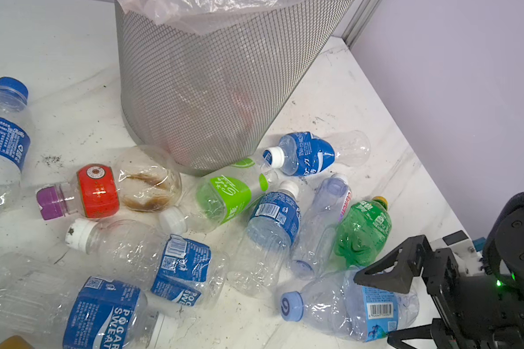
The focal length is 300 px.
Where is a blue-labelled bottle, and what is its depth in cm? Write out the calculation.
Location: (304, 154)
Endpoints: (315, 136), (316, 172)
Apparent size = √((316 - 315)² + (172 - 136)²) = 36 px
Real size ≈ 5.6 cm
Distance = focal length × real size / apparent size = 300 × 5.6 / 36 = 46.7 cm
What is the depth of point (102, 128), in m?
0.41
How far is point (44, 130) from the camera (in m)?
0.38
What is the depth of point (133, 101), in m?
0.37
